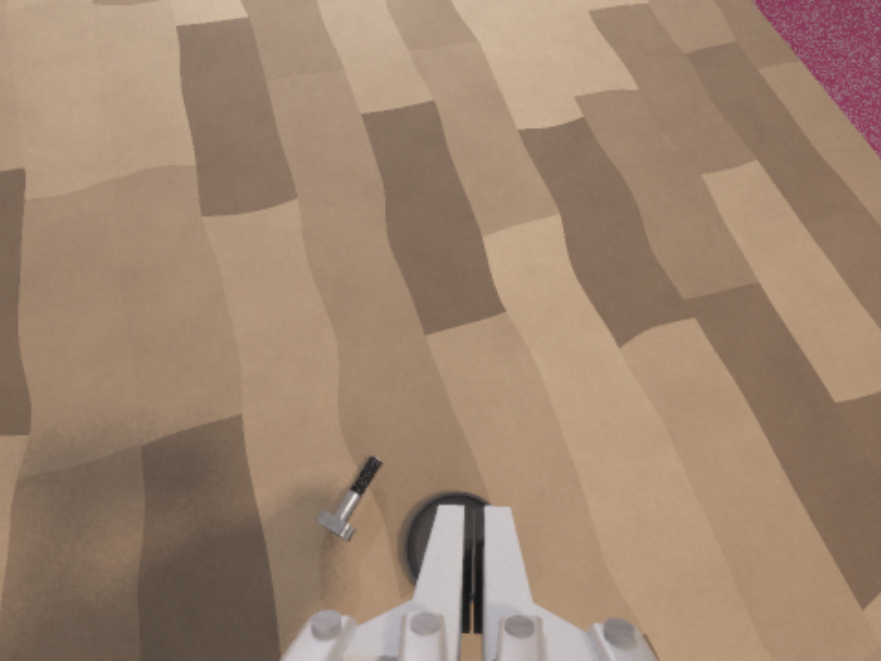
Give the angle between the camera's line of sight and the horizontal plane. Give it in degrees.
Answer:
64
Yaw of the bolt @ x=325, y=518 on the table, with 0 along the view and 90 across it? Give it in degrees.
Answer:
26
